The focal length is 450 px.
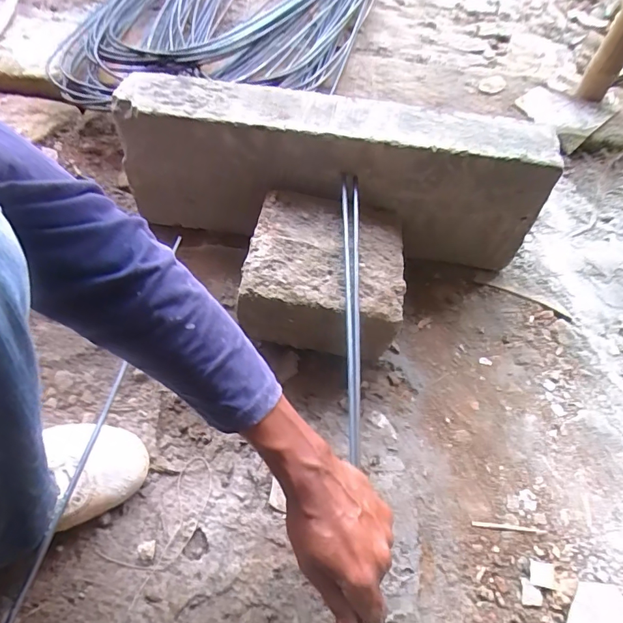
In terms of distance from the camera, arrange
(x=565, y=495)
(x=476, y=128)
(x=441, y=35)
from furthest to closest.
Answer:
(x=441, y=35) → (x=476, y=128) → (x=565, y=495)

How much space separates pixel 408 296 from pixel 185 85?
1.442 feet

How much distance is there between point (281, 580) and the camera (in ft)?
1.564

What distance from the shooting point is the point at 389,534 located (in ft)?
1.313

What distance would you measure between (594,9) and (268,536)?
74.83 inches

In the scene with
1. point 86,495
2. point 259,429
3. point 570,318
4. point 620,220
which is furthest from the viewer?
point 620,220

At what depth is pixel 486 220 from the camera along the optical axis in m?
0.622

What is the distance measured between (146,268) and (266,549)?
0.348 metres

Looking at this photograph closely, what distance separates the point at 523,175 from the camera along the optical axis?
577 mm

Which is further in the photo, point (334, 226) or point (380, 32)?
point (380, 32)

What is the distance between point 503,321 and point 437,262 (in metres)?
0.131

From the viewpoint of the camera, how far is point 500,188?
0.587 m

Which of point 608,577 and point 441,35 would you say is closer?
point 608,577

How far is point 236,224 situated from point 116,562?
0.476m

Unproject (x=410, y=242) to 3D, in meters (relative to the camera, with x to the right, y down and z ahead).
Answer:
(0.149, -0.104, 0.676)

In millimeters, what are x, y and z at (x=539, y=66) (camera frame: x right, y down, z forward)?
(636, -683, 1257)

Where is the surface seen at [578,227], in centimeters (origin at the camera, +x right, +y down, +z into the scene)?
(47.0, -14.9, 79.7)

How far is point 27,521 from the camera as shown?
13.20 inches

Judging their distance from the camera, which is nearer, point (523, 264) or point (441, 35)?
point (523, 264)

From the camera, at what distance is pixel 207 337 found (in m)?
0.354

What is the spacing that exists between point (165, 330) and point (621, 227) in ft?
2.697

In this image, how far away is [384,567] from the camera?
0.375 metres

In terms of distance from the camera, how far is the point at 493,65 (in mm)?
1194
